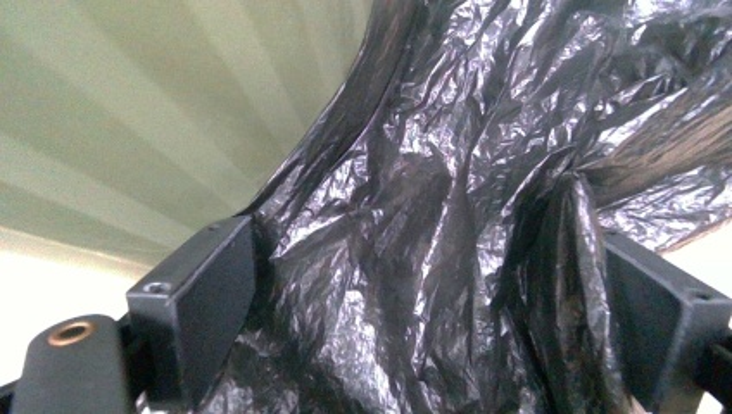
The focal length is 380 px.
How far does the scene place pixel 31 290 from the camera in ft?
0.45
